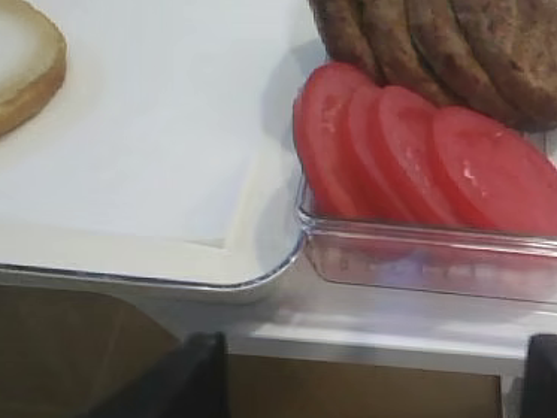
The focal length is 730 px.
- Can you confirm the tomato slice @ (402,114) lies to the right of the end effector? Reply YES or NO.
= YES
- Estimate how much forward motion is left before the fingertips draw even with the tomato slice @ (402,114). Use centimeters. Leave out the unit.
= 18.9
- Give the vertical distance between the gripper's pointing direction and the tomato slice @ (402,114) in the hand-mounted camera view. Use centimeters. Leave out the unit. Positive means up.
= +0.6
